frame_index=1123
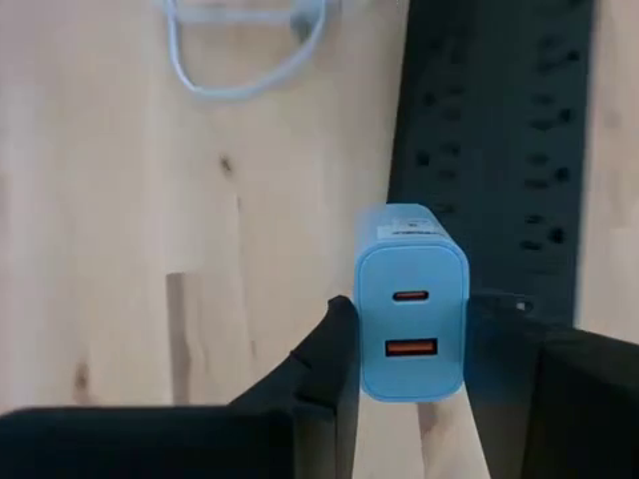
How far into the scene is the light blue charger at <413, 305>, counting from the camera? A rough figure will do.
10 cm
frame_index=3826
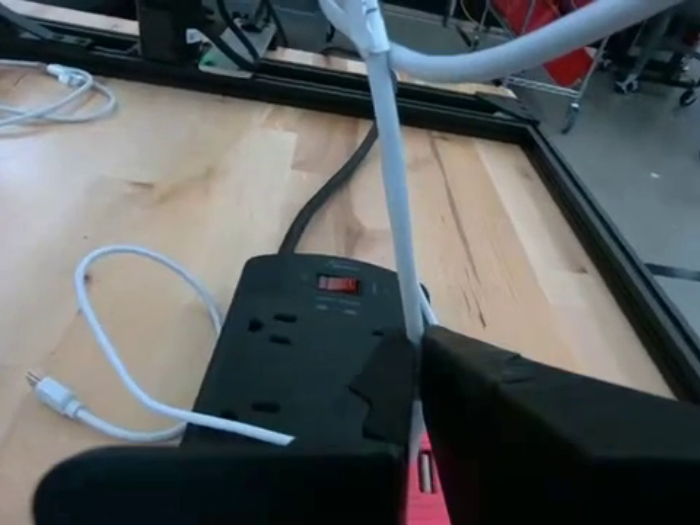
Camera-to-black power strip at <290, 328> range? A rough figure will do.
21 cm
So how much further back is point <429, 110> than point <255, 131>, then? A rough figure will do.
7 cm
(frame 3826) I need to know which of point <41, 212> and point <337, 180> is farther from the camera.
point <337, 180>
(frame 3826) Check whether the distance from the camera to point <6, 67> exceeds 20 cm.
yes
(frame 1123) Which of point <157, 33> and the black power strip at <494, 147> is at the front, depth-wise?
the black power strip at <494, 147>
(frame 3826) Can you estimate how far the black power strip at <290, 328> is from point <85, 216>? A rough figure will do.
17 cm
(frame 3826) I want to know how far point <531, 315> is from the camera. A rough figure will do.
29 cm
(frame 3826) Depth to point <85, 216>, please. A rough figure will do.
29 cm
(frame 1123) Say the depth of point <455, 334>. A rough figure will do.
10 cm
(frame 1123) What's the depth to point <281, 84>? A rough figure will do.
25 cm
